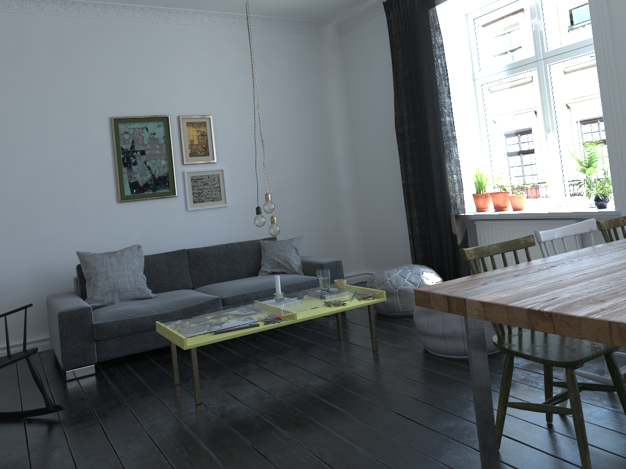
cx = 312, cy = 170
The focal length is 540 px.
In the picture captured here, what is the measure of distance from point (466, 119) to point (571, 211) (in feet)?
5.10

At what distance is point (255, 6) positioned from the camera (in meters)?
5.58

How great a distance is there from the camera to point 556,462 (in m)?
2.05

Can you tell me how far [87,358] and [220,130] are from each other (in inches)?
104

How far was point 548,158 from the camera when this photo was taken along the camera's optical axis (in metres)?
4.75

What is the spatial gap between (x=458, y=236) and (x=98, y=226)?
10.8 ft

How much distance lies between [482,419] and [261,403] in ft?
4.61

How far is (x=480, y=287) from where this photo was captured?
194cm

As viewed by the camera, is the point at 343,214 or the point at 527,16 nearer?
the point at 527,16

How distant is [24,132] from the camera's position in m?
4.73

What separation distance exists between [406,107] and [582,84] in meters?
1.60

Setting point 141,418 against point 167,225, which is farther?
point 167,225

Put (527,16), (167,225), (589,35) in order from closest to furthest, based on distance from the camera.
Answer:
1. (589,35)
2. (527,16)
3. (167,225)

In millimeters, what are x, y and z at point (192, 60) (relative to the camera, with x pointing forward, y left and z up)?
(5571, 1243, 1136)

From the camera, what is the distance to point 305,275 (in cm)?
507

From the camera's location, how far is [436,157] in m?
5.07

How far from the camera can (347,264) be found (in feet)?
20.7

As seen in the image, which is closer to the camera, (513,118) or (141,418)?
(141,418)

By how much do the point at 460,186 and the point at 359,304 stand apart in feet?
6.09

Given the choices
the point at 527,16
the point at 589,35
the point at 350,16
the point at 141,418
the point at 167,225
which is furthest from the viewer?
the point at 350,16

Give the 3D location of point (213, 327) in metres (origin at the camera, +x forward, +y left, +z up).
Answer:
(10.29, 1.91, -3.01)

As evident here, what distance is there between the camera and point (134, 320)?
3931mm

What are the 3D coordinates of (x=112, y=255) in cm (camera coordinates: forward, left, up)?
(449, 167, -71)
